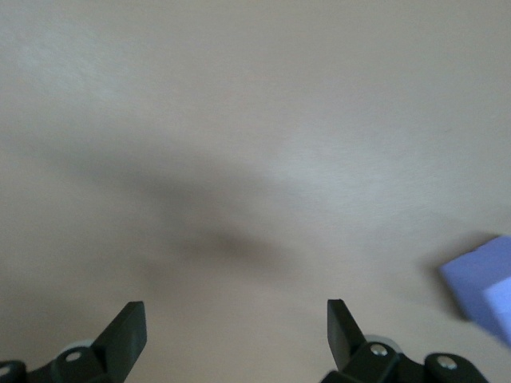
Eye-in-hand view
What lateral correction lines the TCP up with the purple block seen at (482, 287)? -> Right: 17.5 centimetres.
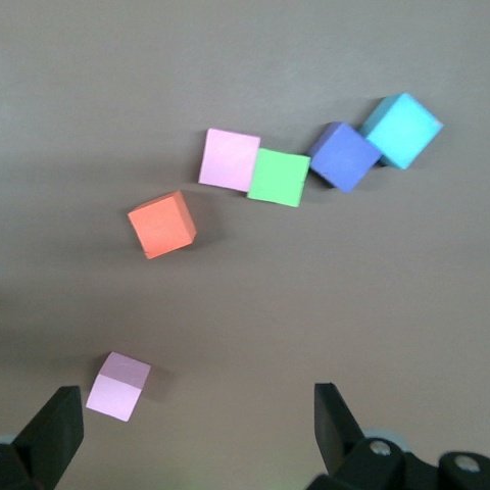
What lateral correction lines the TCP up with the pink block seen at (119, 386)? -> Left: 13.0 centimetres.
